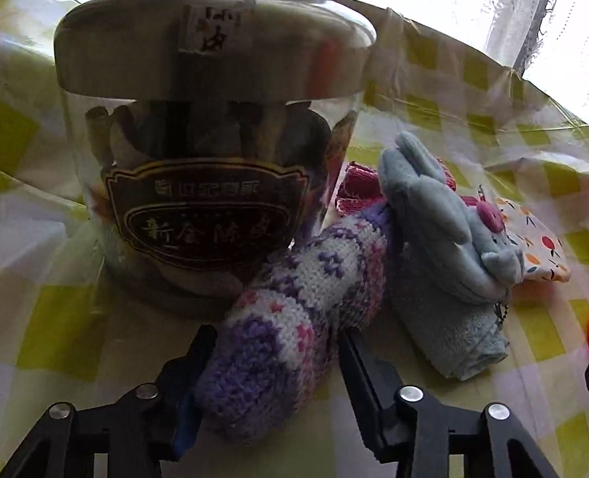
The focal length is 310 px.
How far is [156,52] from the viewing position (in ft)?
0.201

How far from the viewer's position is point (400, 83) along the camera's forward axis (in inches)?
15.15

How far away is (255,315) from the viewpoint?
85mm

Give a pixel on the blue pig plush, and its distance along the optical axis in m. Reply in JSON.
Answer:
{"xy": [439, 226], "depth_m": 0.124}

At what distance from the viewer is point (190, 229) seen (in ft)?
0.341

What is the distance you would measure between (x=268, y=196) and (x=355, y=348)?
60 mm

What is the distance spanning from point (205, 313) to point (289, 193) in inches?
3.04

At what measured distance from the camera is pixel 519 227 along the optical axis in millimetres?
242

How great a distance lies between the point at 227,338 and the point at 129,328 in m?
0.085

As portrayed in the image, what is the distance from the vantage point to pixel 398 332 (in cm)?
16.8

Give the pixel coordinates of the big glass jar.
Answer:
(213, 146)

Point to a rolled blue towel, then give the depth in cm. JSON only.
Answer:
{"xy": [449, 331], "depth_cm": 14.7}

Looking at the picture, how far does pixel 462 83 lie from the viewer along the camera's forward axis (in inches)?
15.88

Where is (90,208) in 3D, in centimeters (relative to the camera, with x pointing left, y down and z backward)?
(8.8, -1.4, -11.4)

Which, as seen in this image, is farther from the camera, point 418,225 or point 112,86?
point 418,225

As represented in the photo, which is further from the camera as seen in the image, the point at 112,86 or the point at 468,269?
the point at 468,269

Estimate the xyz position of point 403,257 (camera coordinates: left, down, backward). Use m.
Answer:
(-0.055, 0.009, -0.148)

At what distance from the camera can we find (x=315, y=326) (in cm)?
9.2

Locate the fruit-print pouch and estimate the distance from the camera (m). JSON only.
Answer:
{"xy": [540, 251], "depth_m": 0.220}

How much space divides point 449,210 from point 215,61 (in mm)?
108

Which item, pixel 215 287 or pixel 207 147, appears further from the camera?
pixel 215 287

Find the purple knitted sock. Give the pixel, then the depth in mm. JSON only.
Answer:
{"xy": [298, 301], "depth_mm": 92}
